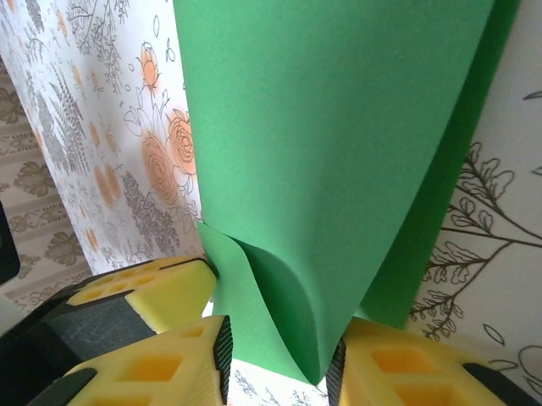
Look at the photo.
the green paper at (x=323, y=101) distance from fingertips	6.2 cm.
